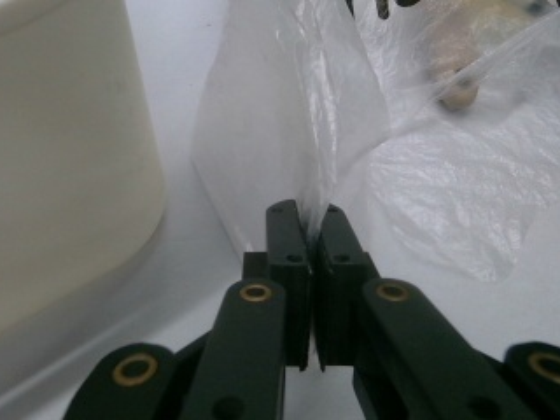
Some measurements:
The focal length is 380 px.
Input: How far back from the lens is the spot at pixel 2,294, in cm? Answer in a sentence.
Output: In this image, the depth of the spot at pixel 2,294 is roughly 9.8 centimeters.
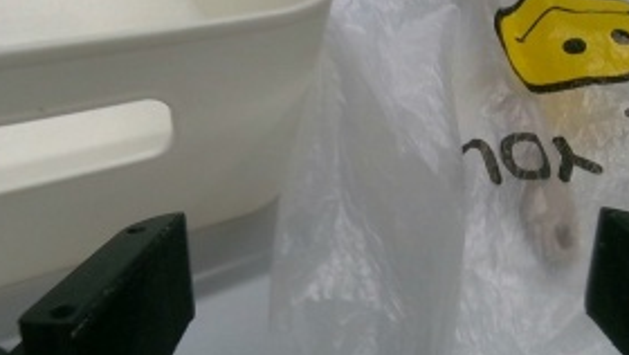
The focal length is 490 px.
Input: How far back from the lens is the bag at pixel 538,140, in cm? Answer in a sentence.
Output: In this image, the depth of the bag at pixel 538,140 is roughly 25.5 centimeters.
